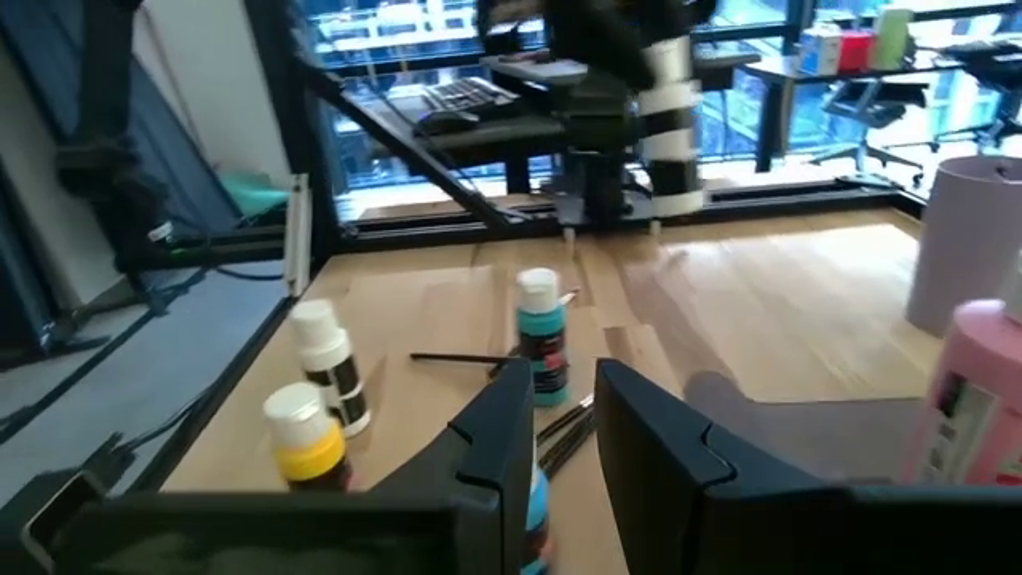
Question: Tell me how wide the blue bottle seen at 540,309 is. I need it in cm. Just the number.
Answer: 3.1

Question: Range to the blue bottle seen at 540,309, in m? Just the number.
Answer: 0.346

